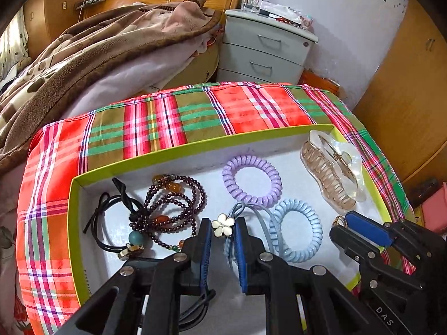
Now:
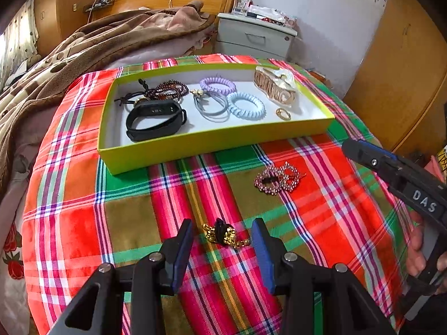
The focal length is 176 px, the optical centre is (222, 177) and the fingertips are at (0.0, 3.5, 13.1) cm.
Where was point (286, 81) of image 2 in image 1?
[350, 168]
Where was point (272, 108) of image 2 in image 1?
[326, 218]
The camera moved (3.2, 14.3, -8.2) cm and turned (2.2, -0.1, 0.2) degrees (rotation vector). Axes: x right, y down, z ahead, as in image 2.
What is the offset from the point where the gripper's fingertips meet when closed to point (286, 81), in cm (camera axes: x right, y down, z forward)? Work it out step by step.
Same point in image 1: (350, 168)
Lens distortion: too large to triangulate
Estimated depth ≈ 22.7 cm
Right of the camera ≈ 9.8 cm
Down from the camera ≈ -14.8 cm
Offset = (right, down, depth) − fingertips = (9.8, -14.8, 22.7) − (0.0, 3.5, 13.1) = (9.8, -18.3, 9.6) cm
Between the fingers? no
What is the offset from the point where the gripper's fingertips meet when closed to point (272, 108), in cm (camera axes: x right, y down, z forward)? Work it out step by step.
Same point in image 1: (326, 218)
Lens distortion: too large to triangulate
Estimated depth ≈ 22.9 cm
Right of the camera ≈ 7.1 cm
Down from the camera ≈ -10.0 cm
Offset = (right, down, depth) − fingertips = (7.1, -10.0, 22.9) − (0.0, 3.5, 13.1) = (7.1, -13.5, 9.8) cm
Between the fingers? no
